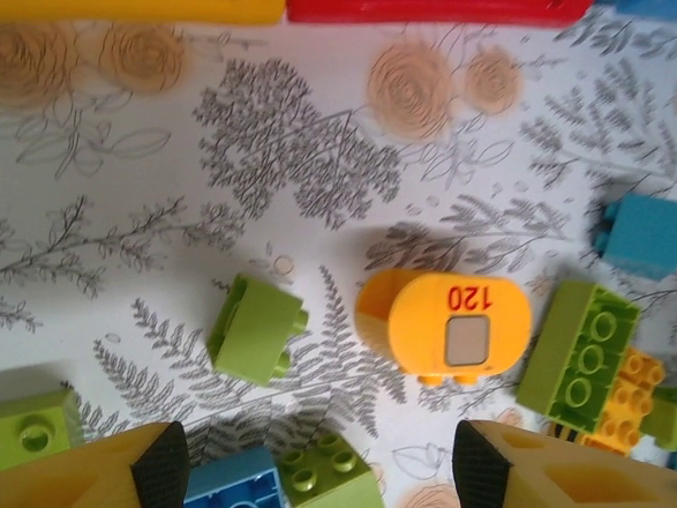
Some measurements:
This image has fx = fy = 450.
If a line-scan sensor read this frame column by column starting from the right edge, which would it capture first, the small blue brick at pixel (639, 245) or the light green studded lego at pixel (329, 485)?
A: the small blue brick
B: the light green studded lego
A: the small blue brick
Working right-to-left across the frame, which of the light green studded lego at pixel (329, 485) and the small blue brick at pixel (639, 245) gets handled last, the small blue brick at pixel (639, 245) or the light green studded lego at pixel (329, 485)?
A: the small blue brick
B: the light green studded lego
B: the light green studded lego
